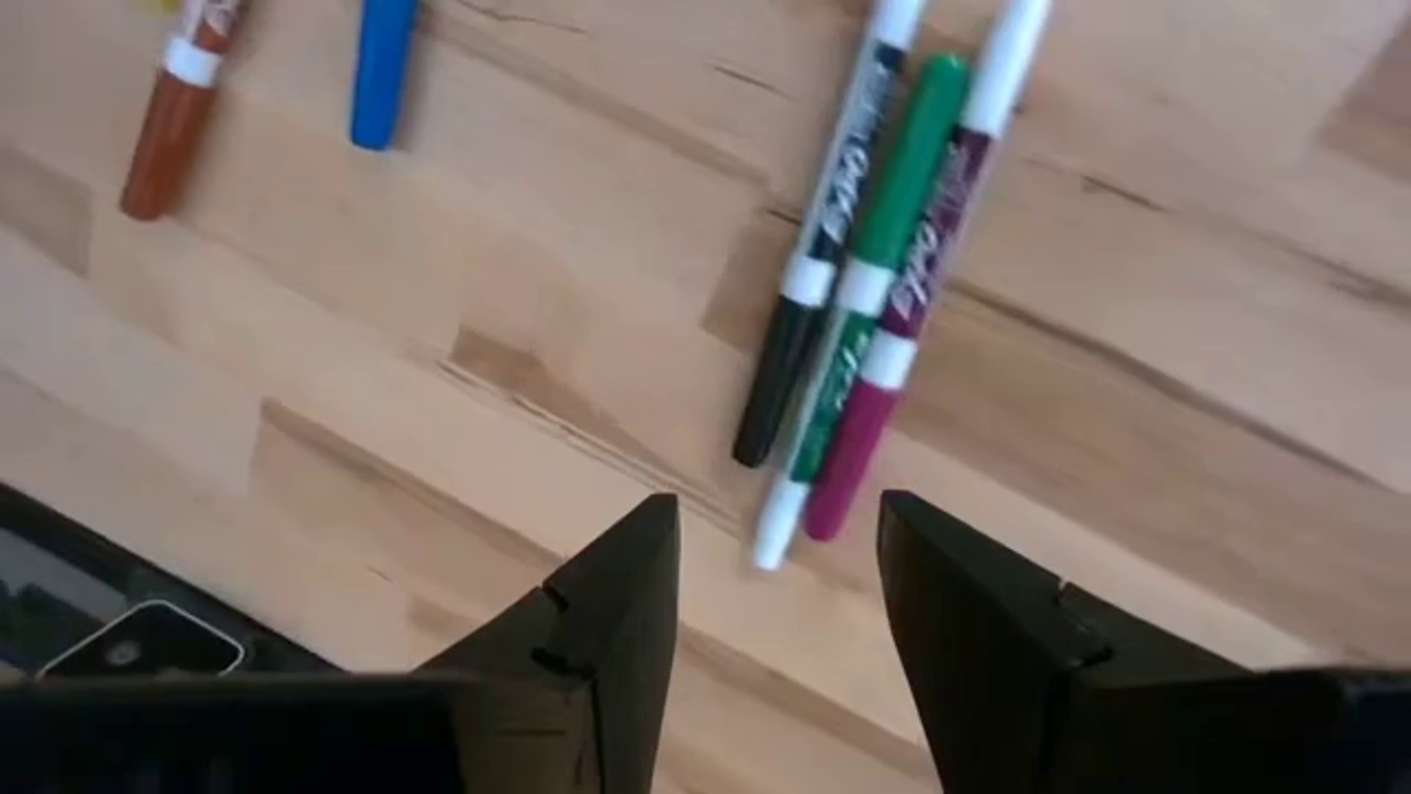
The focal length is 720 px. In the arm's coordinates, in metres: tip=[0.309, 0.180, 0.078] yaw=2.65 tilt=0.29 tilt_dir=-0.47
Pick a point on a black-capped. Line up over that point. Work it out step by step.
Black-capped: pixel (796, 351)
Spot straight below the gripper: (847, 371)
Gap right in the picture ≈ -0.013 m
Gap up in the picture ≈ 0.003 m
Picture right, in the arm's axes = (cos(yaw), sin(yaw)) = (cos(2.65), sin(2.65)) = (-0.882, 0.472)
Picture up, in the arm's axes = (-sin(yaw), cos(yaw)) = (-0.472, -0.882)
Move = gap right · picture right + gap up · picture up = -0.013 · (-0.882, 0.472) + 0.003 · (-0.472, -0.882) = (0.010, -0.009) m
Target = tip + move = (0.309, 0.180) + (0.010, -0.009) = (0.319, 0.171) m
Length of the move = √(0.010² + (-0.009)²) = 0.013 m
Lined up before moving (within 0.02 m)? 0.013 < 0.02, so yes
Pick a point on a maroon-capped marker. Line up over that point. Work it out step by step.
Maroon-capped marker: pixel (885, 409)
Spot straight below the gripper: (847, 371)
Gap right in the picture ≈ 0.010 m
Gap up in the picture ≈ -0.010 m
Picture right, in the arm's axes = (cos(yaw), sin(yaw)) = (cos(2.65), sin(2.65)) = (-0.882, 0.472)
Picture up, in the arm's axes = (-sin(yaw), cos(yaw)) = (-0.472, -0.882)
Move = gap right · picture right + gap up · picture up = 0.010 · (-0.882, 0.472) + (-0.010) · (-0.472, -0.882) = (-0.004, 0.014) m
Target = tip + move = (0.309, 0.180) + (-0.004, 0.014) = (0.305, 0.194) m
Length of the move = √((-0.004)² + 0.014²) = 0.015 m
Lined up before moving (within 0.02 m)? 0.015 < 0.02, so yes
